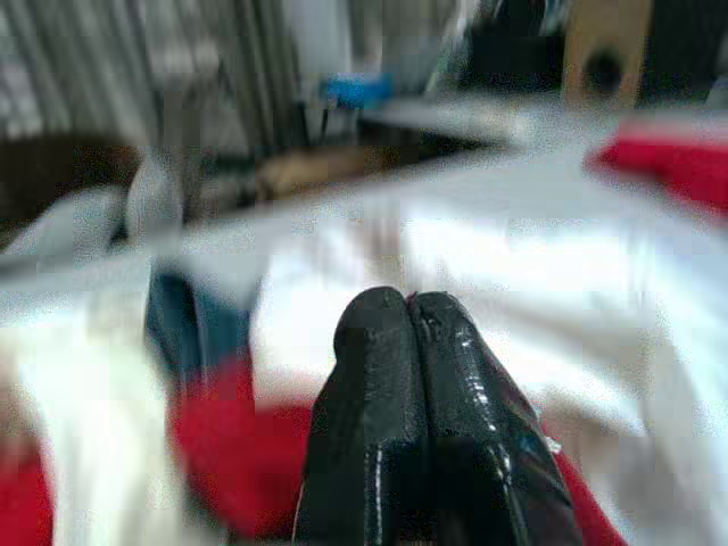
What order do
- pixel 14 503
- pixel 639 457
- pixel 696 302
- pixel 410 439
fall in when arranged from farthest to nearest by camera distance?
pixel 696 302, pixel 14 503, pixel 639 457, pixel 410 439

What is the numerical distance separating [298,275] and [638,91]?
103.6 centimetres

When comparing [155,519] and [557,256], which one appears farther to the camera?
[557,256]

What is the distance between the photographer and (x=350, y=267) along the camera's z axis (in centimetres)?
28.5

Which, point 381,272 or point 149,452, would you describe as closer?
point 149,452

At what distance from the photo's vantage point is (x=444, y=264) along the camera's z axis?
9.75 inches

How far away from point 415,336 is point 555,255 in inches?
8.94

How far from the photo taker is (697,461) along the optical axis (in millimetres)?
145

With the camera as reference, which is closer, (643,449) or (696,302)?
(643,449)

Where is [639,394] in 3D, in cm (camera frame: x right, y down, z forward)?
(9.8, 4.3, 16.6)

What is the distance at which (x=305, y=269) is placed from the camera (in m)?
0.296

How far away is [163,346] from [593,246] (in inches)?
10.86

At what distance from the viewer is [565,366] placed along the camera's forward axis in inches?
7.07

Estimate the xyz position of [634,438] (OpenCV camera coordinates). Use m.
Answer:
(0.090, 0.056, 0.156)

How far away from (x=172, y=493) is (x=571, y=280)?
0.731ft

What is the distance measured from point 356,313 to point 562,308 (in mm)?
160

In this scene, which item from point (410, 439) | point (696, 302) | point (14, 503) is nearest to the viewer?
point (410, 439)

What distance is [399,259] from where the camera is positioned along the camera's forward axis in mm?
268

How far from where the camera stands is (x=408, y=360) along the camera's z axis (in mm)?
69

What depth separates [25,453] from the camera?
0.714 ft

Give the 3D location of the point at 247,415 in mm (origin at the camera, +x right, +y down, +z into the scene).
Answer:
(-54, 62, 202)

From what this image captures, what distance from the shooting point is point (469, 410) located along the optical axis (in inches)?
2.38

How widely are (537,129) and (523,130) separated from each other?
0.087 ft
